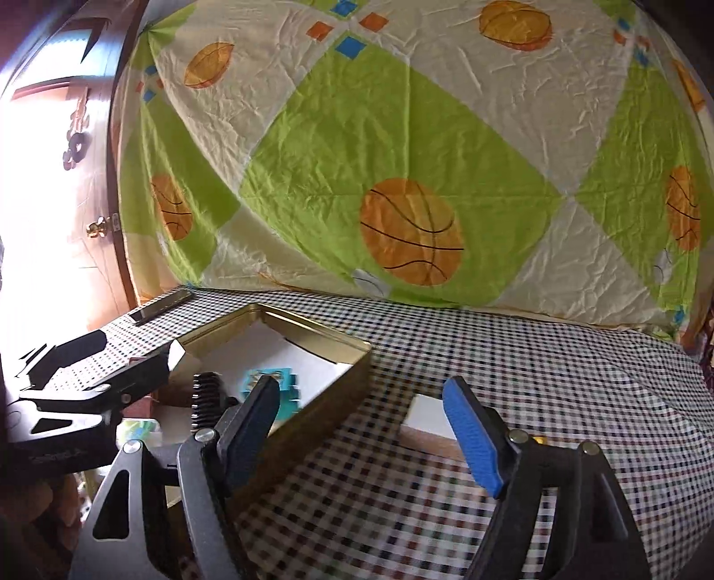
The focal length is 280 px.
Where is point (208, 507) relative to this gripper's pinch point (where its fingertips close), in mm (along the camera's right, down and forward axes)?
(-37, 10, -85)

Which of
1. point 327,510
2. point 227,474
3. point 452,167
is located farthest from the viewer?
point 452,167

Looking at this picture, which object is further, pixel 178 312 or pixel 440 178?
pixel 178 312

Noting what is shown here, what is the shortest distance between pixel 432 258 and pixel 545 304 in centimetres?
20.2

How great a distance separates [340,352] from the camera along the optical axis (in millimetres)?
293

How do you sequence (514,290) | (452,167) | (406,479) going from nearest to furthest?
(406,479) → (452,167) → (514,290)

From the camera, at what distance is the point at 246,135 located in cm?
36.8

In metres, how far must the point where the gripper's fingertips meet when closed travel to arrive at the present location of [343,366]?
0.169

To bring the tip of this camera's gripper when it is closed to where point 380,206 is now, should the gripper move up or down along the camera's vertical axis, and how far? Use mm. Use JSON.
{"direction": "up", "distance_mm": 180}

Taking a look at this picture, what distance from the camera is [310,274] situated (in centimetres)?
48.3

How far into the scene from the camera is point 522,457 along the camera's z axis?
6.0 centimetres

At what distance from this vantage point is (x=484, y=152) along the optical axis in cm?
30.0

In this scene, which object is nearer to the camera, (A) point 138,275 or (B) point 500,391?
(B) point 500,391

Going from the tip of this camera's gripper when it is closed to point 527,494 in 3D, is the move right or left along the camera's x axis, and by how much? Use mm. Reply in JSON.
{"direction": "right", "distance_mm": 41}

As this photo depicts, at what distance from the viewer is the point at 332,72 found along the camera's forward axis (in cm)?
29.7

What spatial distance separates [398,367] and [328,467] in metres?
0.149

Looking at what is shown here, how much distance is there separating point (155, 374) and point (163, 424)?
0.148 m

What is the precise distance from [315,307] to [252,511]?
346mm

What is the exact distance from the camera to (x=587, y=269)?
0.313 metres

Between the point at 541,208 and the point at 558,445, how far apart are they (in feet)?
0.992

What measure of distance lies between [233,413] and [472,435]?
0.279 feet

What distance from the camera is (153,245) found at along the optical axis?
55.2 centimetres

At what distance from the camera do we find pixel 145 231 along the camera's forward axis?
1.739 feet

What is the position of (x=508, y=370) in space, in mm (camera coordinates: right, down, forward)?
(176, 75, 288)

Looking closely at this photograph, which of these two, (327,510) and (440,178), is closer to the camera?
(327,510)

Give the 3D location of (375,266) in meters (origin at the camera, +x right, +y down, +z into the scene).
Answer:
(0.024, -0.062, 0.414)

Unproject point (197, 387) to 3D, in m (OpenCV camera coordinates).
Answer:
(-0.140, 0.069, 0.198)
